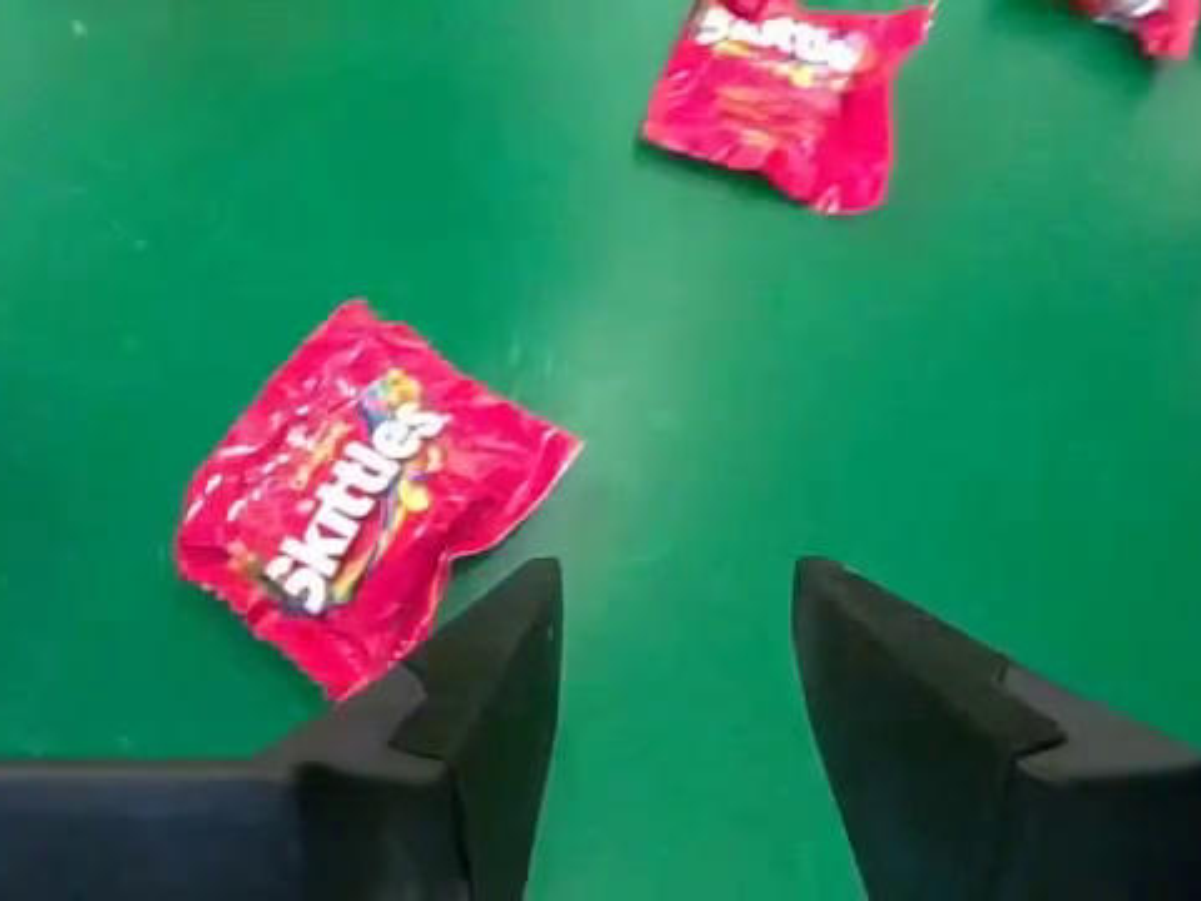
The estimated depth of the red candy packet at (376, 471) from the camera is 0.19m.
In reality, the red candy packet at (376, 471) is 0.08m wide.
